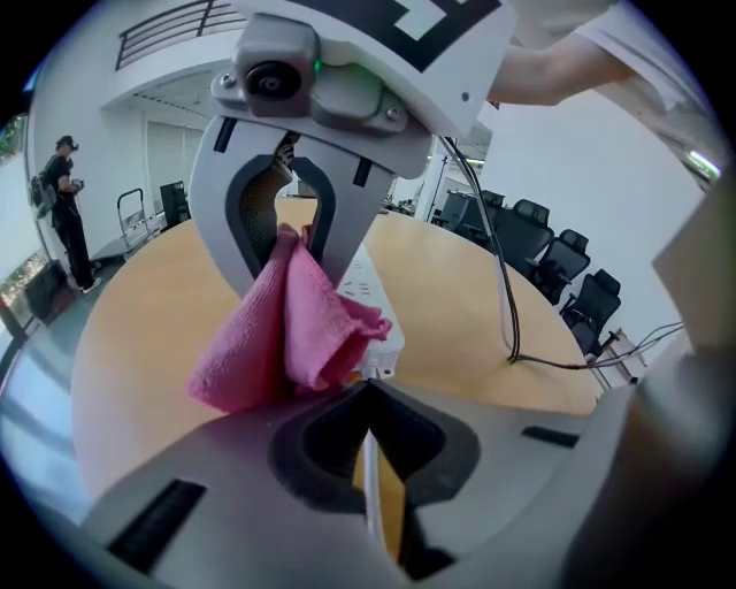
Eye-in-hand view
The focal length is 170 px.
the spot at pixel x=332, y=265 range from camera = 4.5 inches
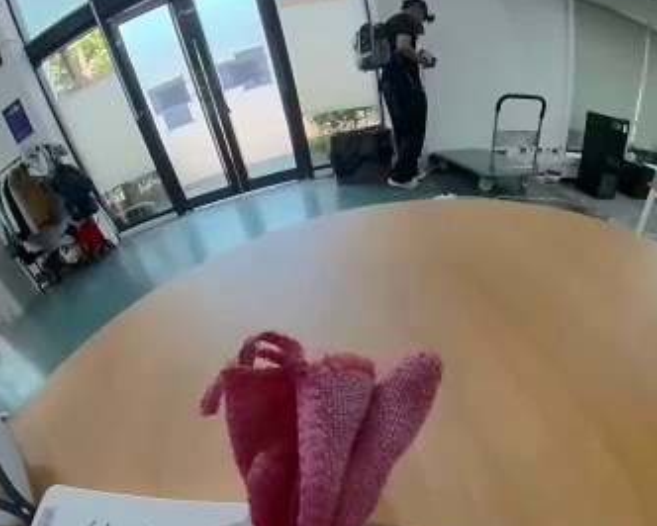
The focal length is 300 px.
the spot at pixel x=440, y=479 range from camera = 4.9 inches
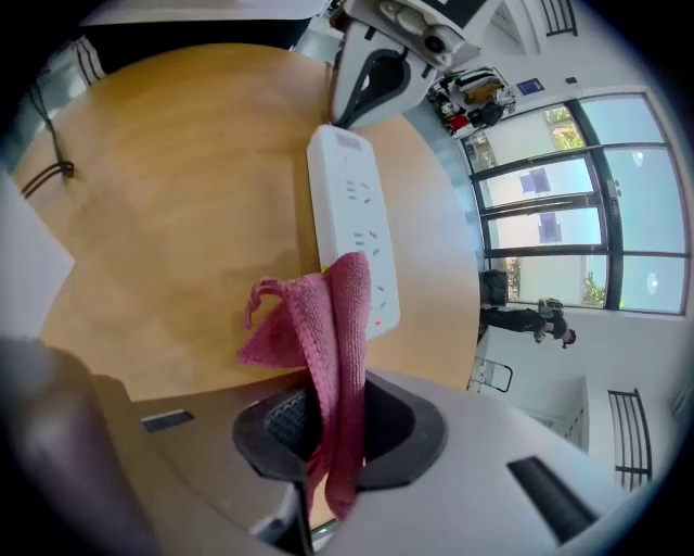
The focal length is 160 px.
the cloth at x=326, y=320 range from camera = 3.5 inches
